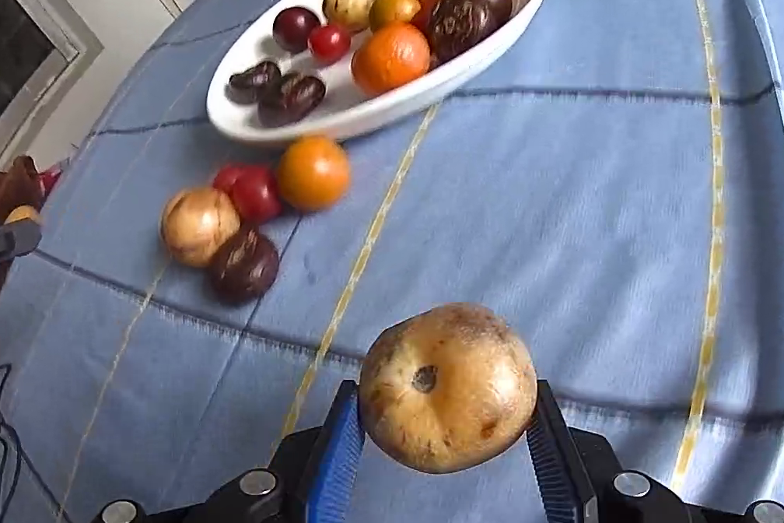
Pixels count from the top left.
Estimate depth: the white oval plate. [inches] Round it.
9 inches.

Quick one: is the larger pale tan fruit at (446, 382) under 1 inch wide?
Nope.

